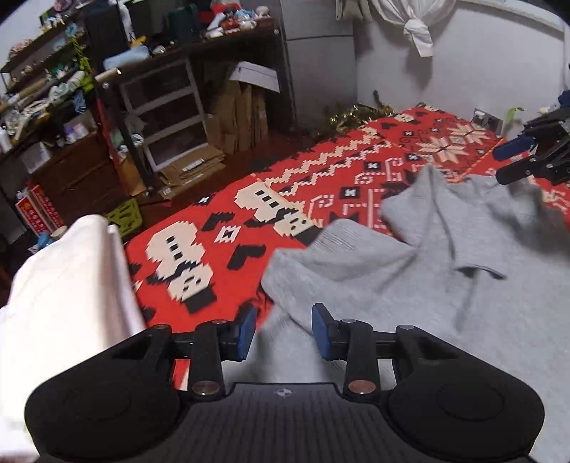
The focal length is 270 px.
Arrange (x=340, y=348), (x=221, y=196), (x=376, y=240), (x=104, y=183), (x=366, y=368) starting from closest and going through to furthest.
(x=366, y=368) → (x=340, y=348) → (x=376, y=240) → (x=221, y=196) → (x=104, y=183)

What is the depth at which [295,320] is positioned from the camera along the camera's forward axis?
202mm

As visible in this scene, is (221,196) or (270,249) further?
(221,196)

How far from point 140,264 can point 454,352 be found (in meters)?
0.315

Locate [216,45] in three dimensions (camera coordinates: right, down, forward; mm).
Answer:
(-386, -1133, 1115)

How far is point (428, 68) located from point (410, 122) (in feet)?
3.583

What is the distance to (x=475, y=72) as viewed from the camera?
83.1 centimetres

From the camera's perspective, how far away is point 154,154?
61.61 inches

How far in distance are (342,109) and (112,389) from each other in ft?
6.321

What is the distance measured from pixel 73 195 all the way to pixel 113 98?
2.151ft

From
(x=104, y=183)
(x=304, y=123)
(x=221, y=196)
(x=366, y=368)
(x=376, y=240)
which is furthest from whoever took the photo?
(x=304, y=123)

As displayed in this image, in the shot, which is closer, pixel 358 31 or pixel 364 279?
pixel 364 279

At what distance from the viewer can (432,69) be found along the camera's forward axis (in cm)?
103.5

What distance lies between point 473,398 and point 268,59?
1764mm

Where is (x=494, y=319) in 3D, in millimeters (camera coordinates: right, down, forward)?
(181, 61, 171)

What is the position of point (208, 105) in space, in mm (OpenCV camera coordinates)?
(-523, -972, 1552)

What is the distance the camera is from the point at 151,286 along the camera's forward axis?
0.846ft

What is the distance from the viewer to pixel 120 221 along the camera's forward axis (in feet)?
3.905

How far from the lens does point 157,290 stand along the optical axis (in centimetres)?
25.4

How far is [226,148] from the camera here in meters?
1.623

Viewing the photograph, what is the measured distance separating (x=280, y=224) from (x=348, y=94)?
1.711 meters

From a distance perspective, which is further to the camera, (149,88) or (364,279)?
(149,88)

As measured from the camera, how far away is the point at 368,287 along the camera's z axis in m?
0.210
